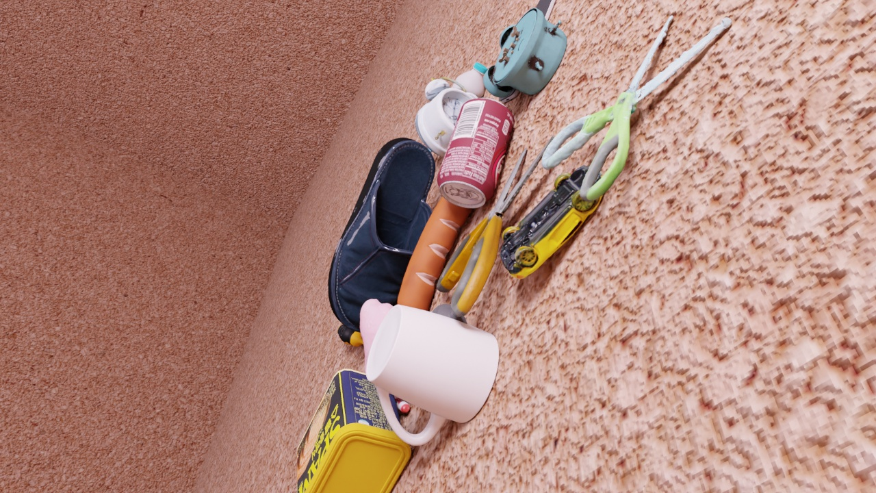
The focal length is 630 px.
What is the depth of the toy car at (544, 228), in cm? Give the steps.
Opposite edges: (500, 256), (587, 169)
True span parallel to the image plane ≈ 9.7 cm
Span in pixels = √((587 − 500)² + (256 − 169)²) = 123 px
Distance from the camera = focal length × true span / span in pixels = 630 × 9.7 / 123 = 49.7 cm
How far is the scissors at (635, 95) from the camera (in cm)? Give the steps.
Opposite edges: (731, 19), (579, 194)
True span parallel to the image plane ≈ 17.2 cm
Span in pixels = √((731 − 579)² + (194 − 19)²) = 232 px
Distance from the camera = focal length × true span / span in pixels = 630 × 17.2 / 232 = 46.7 cm
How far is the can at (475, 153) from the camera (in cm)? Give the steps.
Opposite edges: (493, 100), (458, 206)
True span parallel to the image plane ≈ 12.3 cm
Span in pixels = √((493 − 458)² + (206 − 100)²) = 112 px
Distance from the camera = focal length × true span / span in pixels = 630 × 12.3 / 112 = 69.2 cm
